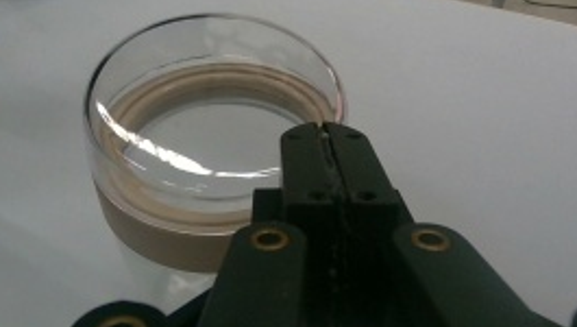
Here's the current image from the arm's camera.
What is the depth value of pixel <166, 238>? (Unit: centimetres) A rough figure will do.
approximately 11 centimetres
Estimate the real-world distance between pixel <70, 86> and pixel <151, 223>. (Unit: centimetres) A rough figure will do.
approximately 26 centimetres
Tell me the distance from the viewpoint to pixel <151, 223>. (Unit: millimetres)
approximately 110 millimetres
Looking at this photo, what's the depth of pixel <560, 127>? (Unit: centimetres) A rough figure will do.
approximately 30 centimetres
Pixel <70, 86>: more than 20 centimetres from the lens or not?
yes
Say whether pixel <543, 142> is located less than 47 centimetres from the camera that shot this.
yes
